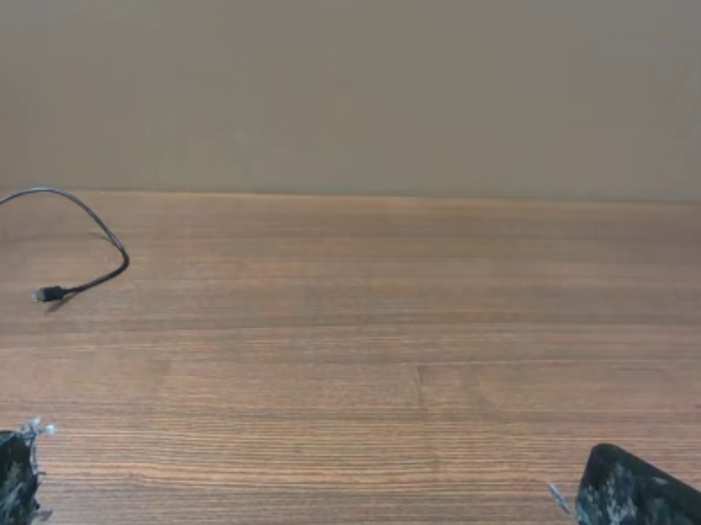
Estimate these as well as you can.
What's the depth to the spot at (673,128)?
61.8 centimetres, roughly.

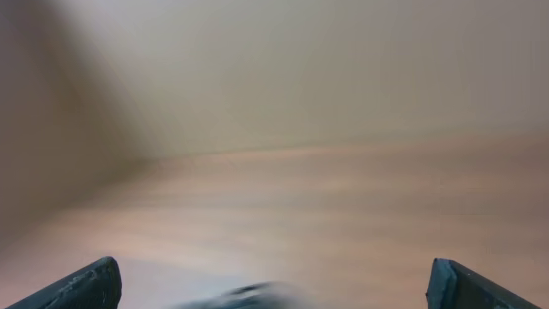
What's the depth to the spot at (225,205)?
59.3 centimetres, roughly.

